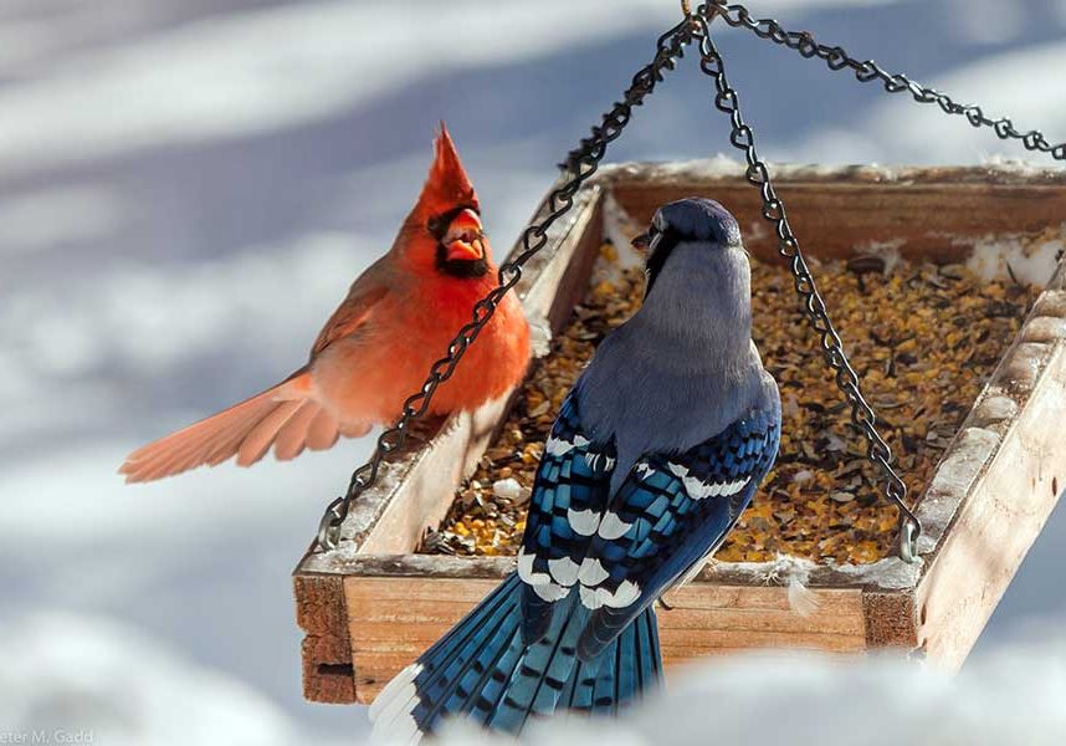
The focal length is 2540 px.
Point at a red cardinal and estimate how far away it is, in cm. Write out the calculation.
Location: (377, 343)
Endpoints: (131, 481), (488, 257)
Span in pixels = sqrt((488 - 131)^2 + (481 - 257)^2) = 421 px
True span ≈ 19.9 cm
Distance from the camera = focal length * true span / span in pixels = 2540 * 19.9 / 421 = 120.1 cm
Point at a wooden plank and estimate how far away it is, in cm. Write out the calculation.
Location: (683, 626)
Endpoints: (348, 622), (862, 618)
Span in pixels = sqrt((862 - 348)^2 + (622 - 618)^2) = 514 px
True span ≈ 20.4 cm
Distance from the camera = focal length * true span / span in pixels = 2540 * 20.4 / 514 = 100.8 cm
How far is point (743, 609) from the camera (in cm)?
99.4
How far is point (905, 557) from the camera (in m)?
0.993
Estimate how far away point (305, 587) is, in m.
1.036
